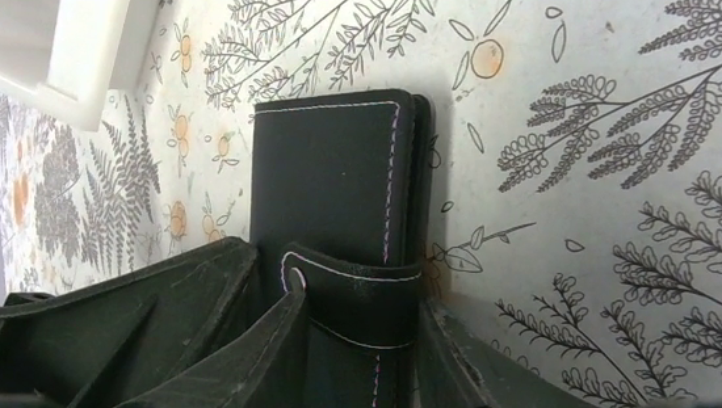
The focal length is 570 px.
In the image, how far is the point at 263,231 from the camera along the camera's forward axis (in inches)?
7.44

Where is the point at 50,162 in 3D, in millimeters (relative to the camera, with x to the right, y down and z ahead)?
(-250, -33, 458)

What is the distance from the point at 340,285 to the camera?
14.8 centimetres

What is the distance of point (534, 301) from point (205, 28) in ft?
0.61

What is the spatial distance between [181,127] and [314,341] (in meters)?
0.14

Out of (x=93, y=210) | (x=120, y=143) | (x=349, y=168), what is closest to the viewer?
(x=349, y=168)

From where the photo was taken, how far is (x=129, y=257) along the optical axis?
325mm

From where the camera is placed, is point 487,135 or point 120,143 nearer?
point 487,135

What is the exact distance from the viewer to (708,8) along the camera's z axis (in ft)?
0.33

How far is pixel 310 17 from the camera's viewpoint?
188mm

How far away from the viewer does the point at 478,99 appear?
0.14 m

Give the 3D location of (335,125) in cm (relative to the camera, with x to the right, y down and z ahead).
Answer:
(-0.7, -2.2, 16.2)

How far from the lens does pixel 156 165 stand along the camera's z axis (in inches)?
11.35

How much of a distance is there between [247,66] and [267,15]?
0.070 ft

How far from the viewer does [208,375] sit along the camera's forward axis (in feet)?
0.29

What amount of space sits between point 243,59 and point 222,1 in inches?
1.17

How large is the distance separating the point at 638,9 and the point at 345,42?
0.289 ft

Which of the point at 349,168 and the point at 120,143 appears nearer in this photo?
the point at 349,168

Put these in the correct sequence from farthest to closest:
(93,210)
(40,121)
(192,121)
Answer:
(40,121) > (93,210) > (192,121)

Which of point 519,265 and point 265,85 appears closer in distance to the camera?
point 519,265

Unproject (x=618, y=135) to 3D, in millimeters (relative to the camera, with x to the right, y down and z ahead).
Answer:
(51, -13, 112)

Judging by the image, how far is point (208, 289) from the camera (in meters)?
0.18

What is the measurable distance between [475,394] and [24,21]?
1.038 ft
